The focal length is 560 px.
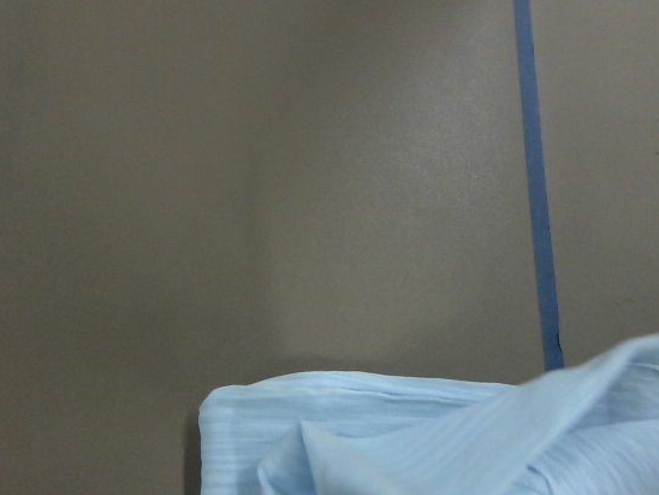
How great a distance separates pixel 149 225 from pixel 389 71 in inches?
5.60

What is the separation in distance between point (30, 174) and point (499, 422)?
22.4cm

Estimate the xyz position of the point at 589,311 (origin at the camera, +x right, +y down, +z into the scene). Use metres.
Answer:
(0.127, 0.031, 0.273)

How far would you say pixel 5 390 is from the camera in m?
0.218

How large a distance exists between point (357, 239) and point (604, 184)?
138 millimetres

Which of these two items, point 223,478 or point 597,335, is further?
point 597,335

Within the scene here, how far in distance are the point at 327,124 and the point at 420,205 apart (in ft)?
0.196

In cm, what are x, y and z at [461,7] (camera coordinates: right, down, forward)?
(7.2, -13.1, 30.6)

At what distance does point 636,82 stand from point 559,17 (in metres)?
0.057

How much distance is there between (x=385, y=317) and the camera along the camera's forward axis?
253 mm

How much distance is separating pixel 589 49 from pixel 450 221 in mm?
138

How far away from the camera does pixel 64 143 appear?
24.8 cm

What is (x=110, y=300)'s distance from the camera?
0.234m

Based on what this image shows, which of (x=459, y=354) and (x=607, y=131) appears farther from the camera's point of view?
(x=607, y=131)

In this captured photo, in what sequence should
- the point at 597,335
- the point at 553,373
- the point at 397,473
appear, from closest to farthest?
the point at 397,473 → the point at 553,373 → the point at 597,335

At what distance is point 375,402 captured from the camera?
0.234 metres

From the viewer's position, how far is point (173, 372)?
0.757 ft

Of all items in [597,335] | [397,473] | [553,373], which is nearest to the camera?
[397,473]

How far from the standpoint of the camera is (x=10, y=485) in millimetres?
209

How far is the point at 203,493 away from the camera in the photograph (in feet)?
0.709

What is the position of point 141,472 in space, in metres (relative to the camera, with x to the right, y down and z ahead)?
(-0.074, 0.088, 0.219)

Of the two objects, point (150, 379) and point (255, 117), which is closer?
point (150, 379)

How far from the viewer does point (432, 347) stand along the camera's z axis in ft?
0.830
